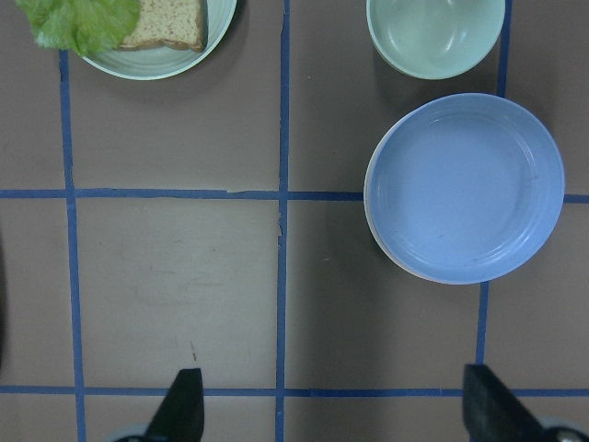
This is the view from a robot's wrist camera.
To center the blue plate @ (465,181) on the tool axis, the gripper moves 18 centimeters right and 7 centimeters up.
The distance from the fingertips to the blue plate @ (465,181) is 39 centimeters.
